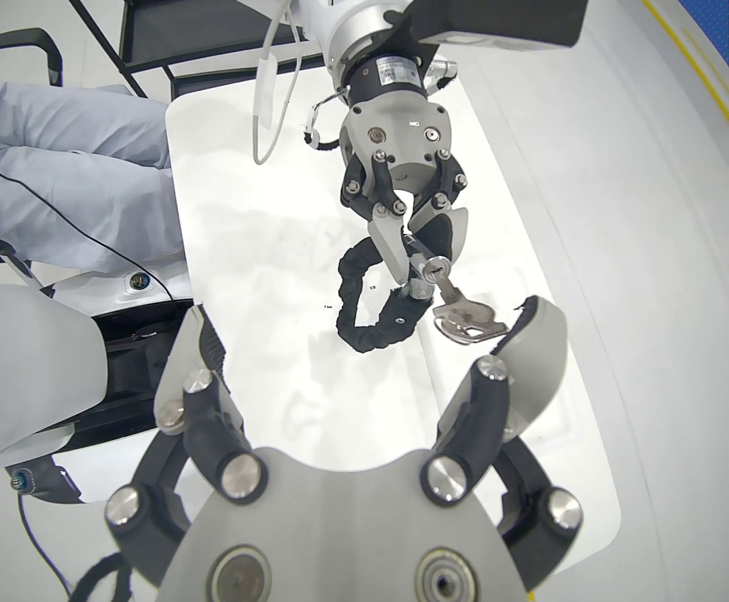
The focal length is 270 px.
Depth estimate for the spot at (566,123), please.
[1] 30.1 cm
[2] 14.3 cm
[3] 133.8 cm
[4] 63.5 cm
3
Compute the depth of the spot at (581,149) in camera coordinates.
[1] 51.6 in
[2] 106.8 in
1
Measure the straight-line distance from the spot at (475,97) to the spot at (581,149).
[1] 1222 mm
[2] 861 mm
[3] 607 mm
3
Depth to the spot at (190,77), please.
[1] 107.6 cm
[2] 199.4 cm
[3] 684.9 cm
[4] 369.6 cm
1
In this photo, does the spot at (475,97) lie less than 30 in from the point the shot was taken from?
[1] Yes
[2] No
2
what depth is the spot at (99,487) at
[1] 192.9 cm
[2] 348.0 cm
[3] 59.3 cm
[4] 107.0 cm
3
